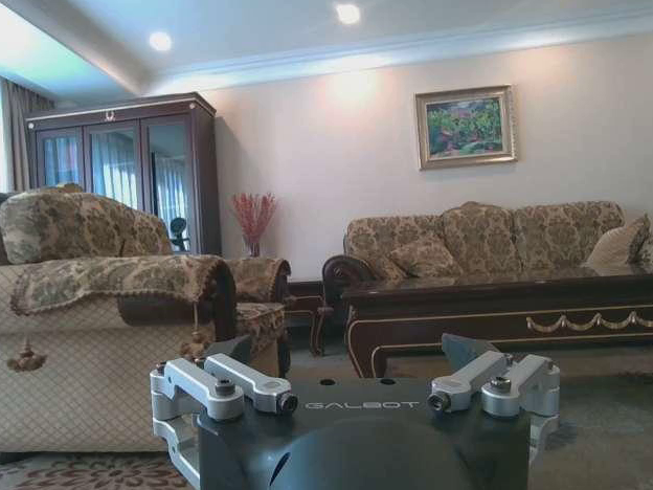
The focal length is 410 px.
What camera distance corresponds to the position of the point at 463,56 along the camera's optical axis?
10.855ft

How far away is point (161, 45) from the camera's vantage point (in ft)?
10.534

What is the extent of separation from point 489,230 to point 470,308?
1.801 meters

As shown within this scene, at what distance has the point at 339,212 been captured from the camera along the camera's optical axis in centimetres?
336.8

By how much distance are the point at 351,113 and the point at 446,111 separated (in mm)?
762

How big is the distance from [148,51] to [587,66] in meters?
3.459

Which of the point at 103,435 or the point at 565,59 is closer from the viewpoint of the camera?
the point at 103,435

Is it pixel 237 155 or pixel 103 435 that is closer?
pixel 103 435

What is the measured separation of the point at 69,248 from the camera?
139.6 centimetres

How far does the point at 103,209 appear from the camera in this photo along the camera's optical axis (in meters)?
1.671

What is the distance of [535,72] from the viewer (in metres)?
3.228

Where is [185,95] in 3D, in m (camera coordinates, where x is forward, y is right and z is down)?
(3.126, -1.069, -1.132)

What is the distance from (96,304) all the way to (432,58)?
3.148 meters

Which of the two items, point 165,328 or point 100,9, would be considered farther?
point 100,9

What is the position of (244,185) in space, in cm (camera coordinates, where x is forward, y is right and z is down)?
(347.6, -69.2, -49.6)

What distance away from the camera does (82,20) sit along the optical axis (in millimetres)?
2815

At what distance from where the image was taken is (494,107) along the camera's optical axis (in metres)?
3.240

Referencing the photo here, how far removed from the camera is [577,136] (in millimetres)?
3162

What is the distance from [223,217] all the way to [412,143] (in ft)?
5.501

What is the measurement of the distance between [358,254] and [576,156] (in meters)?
1.941

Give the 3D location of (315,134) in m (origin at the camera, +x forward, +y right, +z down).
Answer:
(3.426, -0.092, -0.914)
